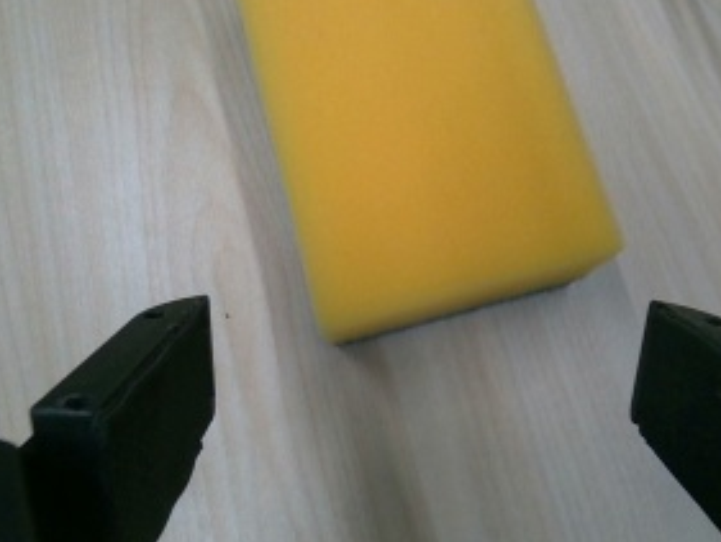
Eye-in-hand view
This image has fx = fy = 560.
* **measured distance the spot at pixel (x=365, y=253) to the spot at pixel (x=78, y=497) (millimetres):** 73
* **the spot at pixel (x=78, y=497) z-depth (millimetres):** 64
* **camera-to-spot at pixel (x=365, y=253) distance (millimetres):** 121
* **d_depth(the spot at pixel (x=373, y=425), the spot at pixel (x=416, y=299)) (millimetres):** 27
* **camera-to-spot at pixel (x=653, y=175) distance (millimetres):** 159
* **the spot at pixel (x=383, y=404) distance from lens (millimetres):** 148
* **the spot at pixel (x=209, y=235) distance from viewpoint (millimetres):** 159
